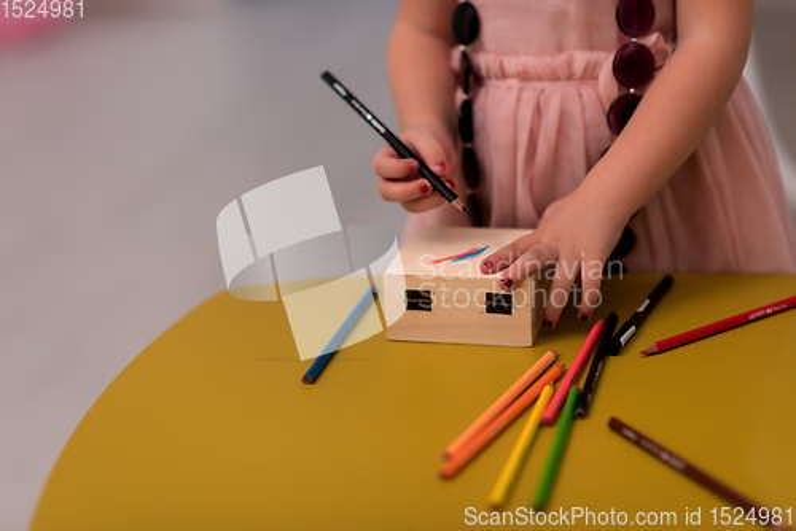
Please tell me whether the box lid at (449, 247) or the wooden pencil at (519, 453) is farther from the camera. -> box lid
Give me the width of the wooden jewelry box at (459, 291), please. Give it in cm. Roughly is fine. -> 14
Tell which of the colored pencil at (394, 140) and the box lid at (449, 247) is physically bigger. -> colored pencil
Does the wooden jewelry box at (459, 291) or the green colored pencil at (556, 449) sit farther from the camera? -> wooden jewelry box
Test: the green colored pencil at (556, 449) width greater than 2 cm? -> No
